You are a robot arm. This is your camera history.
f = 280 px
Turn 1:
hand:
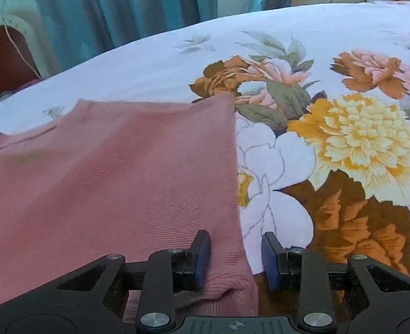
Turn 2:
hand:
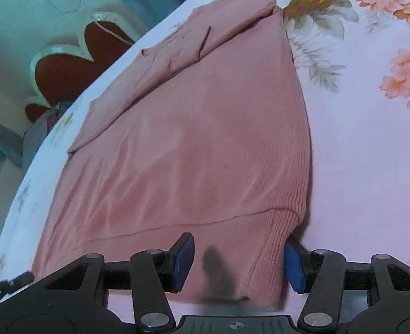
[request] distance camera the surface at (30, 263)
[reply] about 17.0 inches
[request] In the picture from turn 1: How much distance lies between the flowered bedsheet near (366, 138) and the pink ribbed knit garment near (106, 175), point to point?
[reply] about 7.8 inches
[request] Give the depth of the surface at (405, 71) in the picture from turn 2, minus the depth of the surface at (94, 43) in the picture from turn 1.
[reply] -37.6 inches
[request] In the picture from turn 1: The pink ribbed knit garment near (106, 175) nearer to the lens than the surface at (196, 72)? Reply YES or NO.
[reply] YES
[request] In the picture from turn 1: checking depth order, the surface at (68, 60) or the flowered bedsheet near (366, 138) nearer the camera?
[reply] the flowered bedsheet near (366, 138)
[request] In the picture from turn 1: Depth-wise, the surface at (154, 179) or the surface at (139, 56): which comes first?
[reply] the surface at (154, 179)
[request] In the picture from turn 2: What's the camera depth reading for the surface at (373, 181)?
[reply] about 5.2 inches
